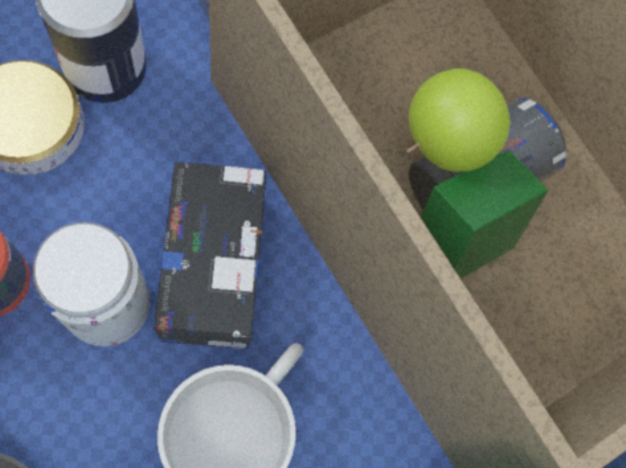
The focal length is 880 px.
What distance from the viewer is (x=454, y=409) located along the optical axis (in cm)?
58.6

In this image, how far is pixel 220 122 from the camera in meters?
0.73

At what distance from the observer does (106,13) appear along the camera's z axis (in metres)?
0.61

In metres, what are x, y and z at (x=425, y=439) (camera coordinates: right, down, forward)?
(0.087, 0.158, 0.676)

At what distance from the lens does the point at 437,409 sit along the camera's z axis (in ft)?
2.06

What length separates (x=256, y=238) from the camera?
63.1 centimetres

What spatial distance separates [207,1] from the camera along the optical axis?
2.366 ft

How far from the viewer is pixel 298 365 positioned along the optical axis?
0.68m

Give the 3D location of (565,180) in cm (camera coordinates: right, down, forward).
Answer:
(21.5, -4.6, 74.1)

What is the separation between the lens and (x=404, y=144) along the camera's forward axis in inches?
28.90

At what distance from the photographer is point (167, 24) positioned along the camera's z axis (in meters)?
0.74
